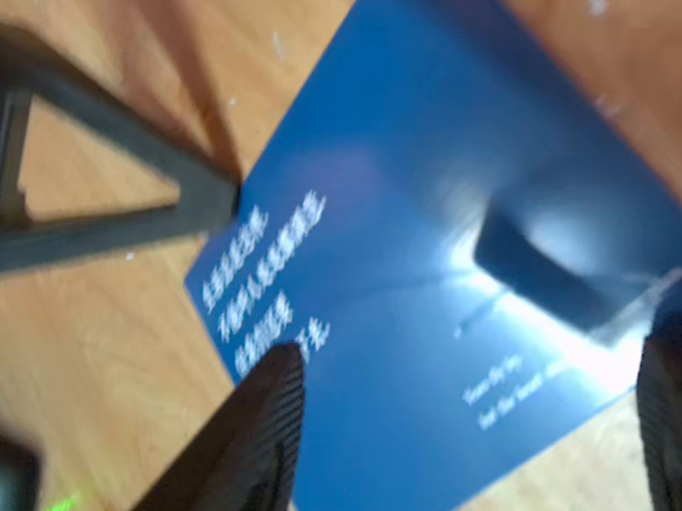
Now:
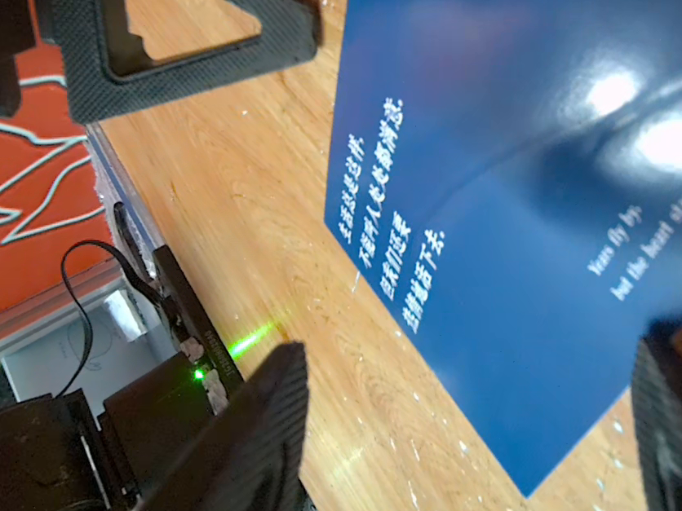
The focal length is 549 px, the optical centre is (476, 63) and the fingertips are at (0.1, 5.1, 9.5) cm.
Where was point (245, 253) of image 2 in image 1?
[81, 412]
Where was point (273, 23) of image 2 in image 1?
[194, 193]
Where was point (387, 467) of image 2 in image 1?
out of view
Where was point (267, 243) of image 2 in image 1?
[120, 404]
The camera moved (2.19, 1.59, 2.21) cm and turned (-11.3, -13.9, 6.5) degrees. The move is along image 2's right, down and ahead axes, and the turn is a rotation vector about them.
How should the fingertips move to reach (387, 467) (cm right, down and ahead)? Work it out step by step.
In image 1: out of view, so can't triangulate
Depth by eye ≈ 20.8 cm
Right of the camera ≈ -3.3 cm
Down from the camera ≈ 14.3 cm
Offset = (right, down, depth) − fingertips = (-3.3, 14.3, 20.8) − (0.1, 5.1, 9.5) = (-3.4, 9.2, 11.3) cm
If I closed now, would that point be between the fingertips? no
